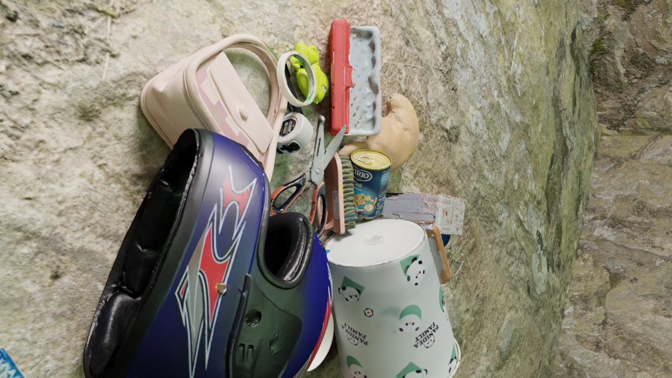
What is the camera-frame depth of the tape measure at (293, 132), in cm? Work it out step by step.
Opposite edges: (293, 111), (293, 152)
Real size parallel to the image plane: about 6.6 cm
Size in the image = 152 - 111 = 41 px
Focal length: about 480 px
Depth = focal length * real size / size in the image = 480 * 6.6 / 41 = 77.3 cm
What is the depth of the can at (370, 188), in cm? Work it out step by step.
Opposite edges: (368, 149), (375, 217)
Real size parallel to the image plane: about 12.9 cm
Size in the image = sqrt((375 - 368)^2 + (217 - 149)^2) = 68 px
Depth = focal length * real size / size in the image = 480 * 12.9 / 68 = 91.1 cm
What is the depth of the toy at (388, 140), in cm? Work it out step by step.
Opposite edges: (404, 95), (347, 156)
Real size parallel to the image plane: about 16.7 cm
Size in the image = sqrt((404 - 347)^2 + (156 - 95)^2) = 83 px
Depth = focal length * real size / size in the image = 480 * 16.7 / 83 = 96.6 cm
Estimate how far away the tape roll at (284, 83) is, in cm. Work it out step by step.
Opposite edges: (289, 51), (302, 106)
Real size parallel to the image plane: about 9.0 cm
Size in the image = sqrt((302 - 289)^2 + (106 - 51)^2) = 57 px
Depth = focal length * real size / size in the image = 480 * 9.0 / 57 = 75.8 cm
